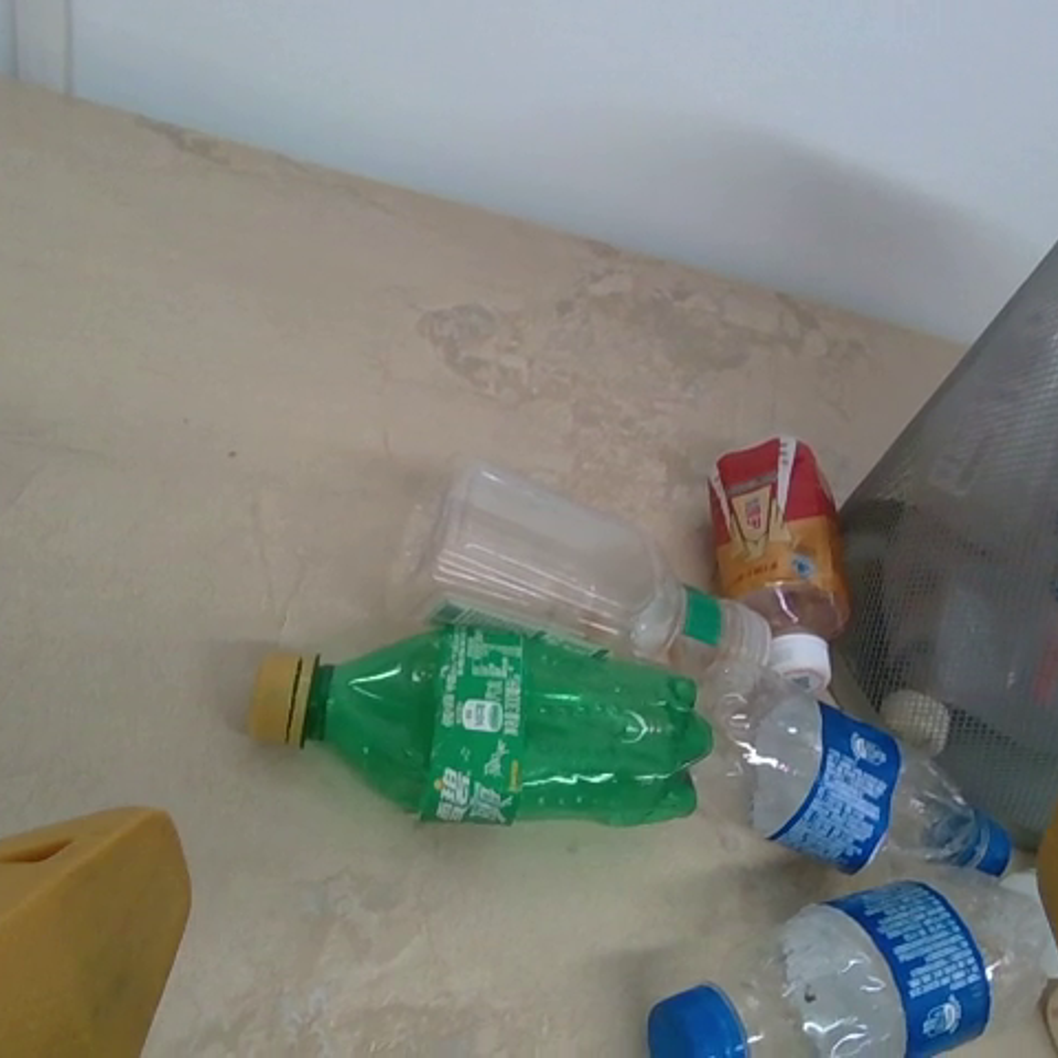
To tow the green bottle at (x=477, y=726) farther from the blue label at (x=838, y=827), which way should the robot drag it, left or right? left
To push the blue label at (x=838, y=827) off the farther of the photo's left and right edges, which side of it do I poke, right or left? right
